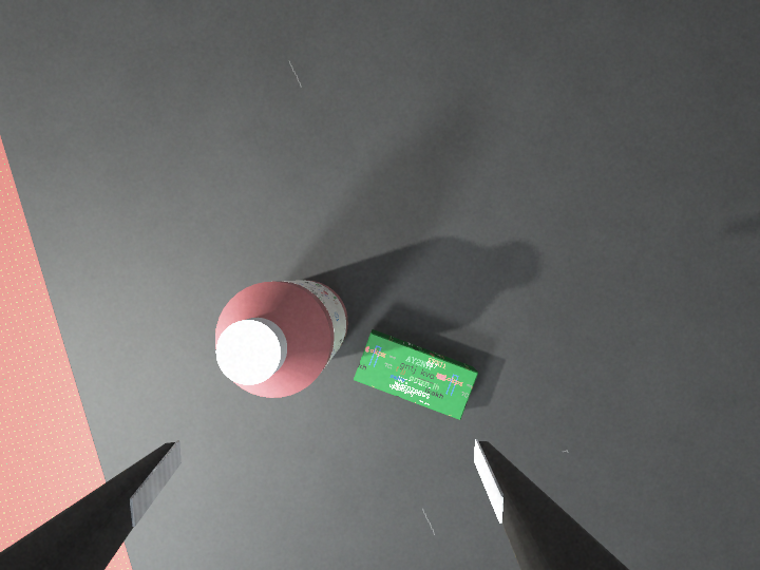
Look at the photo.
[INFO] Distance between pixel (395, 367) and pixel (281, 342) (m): 0.13 m
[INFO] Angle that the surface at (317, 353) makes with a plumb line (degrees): 35°
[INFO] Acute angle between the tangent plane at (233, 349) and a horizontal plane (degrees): 0°
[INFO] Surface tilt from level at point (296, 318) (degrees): 55°
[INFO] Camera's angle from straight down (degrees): 2°
